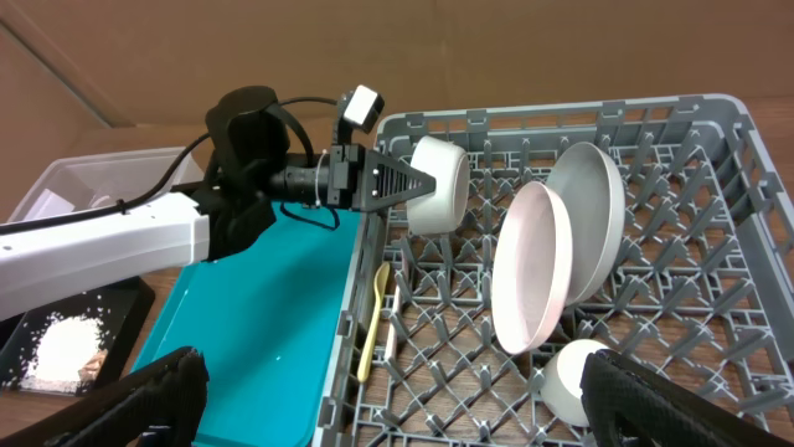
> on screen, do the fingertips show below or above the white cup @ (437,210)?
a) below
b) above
a
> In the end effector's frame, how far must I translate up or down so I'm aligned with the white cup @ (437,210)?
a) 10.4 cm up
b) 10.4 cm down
b
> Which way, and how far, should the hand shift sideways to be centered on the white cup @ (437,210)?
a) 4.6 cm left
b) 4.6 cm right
b
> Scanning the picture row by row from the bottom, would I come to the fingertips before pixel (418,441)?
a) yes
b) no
b
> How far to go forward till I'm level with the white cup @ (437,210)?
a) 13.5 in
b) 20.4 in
a
